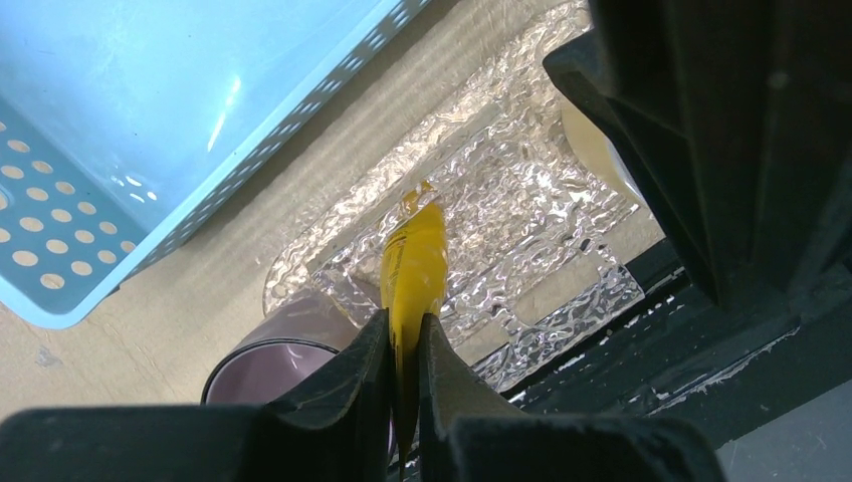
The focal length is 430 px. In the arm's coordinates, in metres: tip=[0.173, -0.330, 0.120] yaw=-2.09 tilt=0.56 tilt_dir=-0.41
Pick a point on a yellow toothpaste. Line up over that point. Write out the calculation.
Yellow toothpaste: pixel (412, 286)
Going straight down, the gripper lands at: (430, 232)
Offset right in the picture ≈ 0.001 m
Offset up in the picture ≈ 0.014 m (measured in the arm's xy plane; from this camera angle, the point appears below the landing spot)
Picture right, in the arm's axes = (cos(yaw), sin(yaw)) = (cos(-2.09), sin(-2.09)) = (-0.496, -0.868)
Picture up, in the arm's axes = (-sin(yaw), cos(yaw)) = (0.868, -0.496)
Move = offset right · picture right + offset up · picture up = 0.001 · (-0.496, -0.868) + 0.014 · (0.868, -0.496) = (0.012, -0.008) m
Target = tip + move = (0.173, -0.330) + (0.012, -0.008) = (0.185, -0.338) m
Length of the move = √(0.012² + (-0.008)²) = 0.014 m
Lined up before the move (within 0.02 m)? 0.014 < 0.02, so yes
